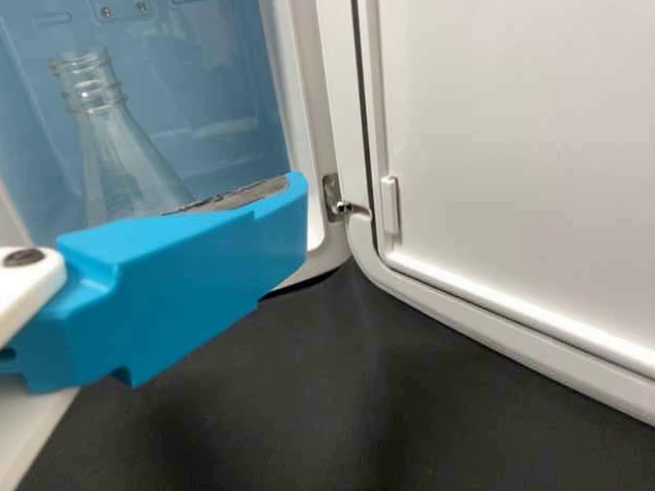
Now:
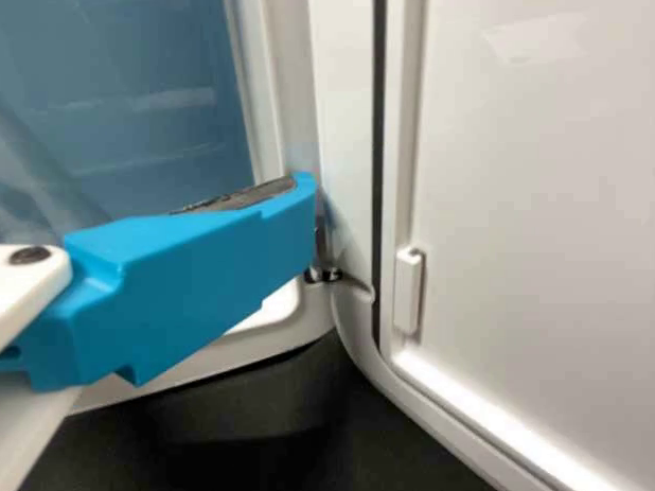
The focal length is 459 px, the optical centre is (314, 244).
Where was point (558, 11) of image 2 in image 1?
[436, 32]
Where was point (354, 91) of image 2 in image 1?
[348, 85]
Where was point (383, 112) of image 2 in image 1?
[364, 95]
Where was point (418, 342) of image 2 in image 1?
[400, 240]
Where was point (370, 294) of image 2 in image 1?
[369, 215]
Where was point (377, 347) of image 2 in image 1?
[377, 252]
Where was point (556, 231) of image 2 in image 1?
[455, 145]
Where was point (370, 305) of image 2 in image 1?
[369, 223]
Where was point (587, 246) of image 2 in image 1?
[469, 149]
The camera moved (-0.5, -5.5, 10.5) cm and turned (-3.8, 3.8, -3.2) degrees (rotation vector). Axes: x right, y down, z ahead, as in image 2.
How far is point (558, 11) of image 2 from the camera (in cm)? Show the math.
In image 1: (436, 32)
Lens distortion: small
Corrected for the turn = (436, 32) rotated by (3.8, -3.8, 3.2) degrees = (420, 4)
Disparity in x = 420 - 558 = -138 px
Pixels from centre = 420 - 314 = 106 px
Depth = (focal length × move right - pixels from centre × move ahead) / disparity = (459 × (-0.5) - 106 × 10.5) / (-138) = (-229.5 - 1113) / (-138) = -1342.5 / (-138) = 9.7 cm
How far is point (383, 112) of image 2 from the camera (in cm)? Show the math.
In image 1: (364, 95)
Lens distortion: small
Corrected for the turn = (364, 95) rotated by (3.8, -3.8, 3.2) degrees = (343, 64)
Disparity in y = 64 - 112 = -48 px
Pixels from centre = 64 - 244 = -180 px
Depth = (focal length × move down - pixels from centre × move ahead) / disparity = (459 × (-5.5) - (-180) × 10.5) / (-48) = (-2524.5 - (-1890)) / (-48) = -634.5 / (-48) = 13.2 cm
